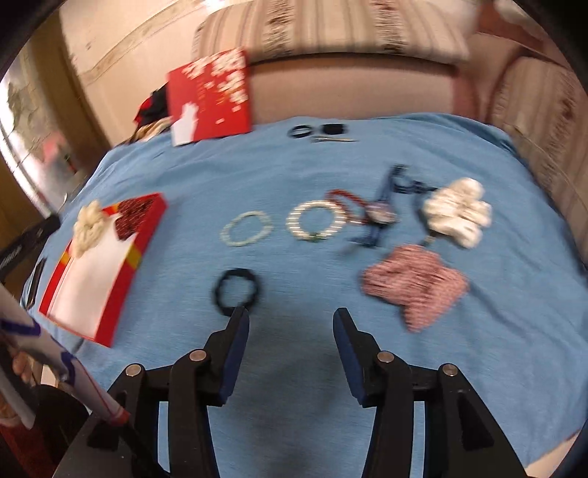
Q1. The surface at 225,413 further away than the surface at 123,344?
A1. No.

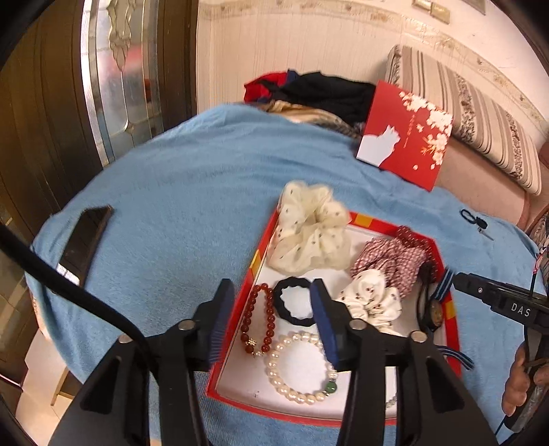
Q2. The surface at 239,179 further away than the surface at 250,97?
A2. No.

